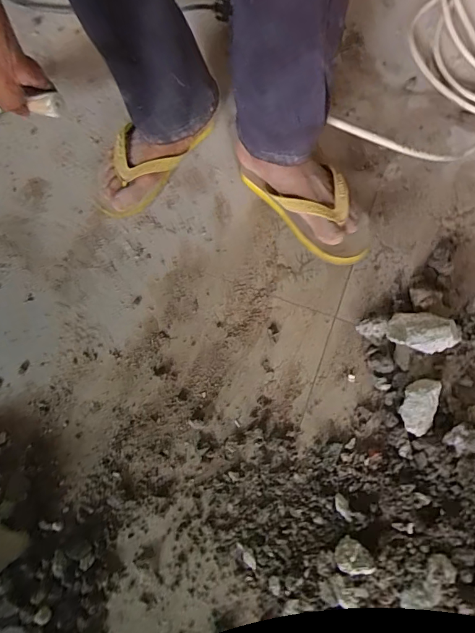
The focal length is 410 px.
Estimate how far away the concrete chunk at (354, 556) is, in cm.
44.5
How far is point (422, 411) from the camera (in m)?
0.486
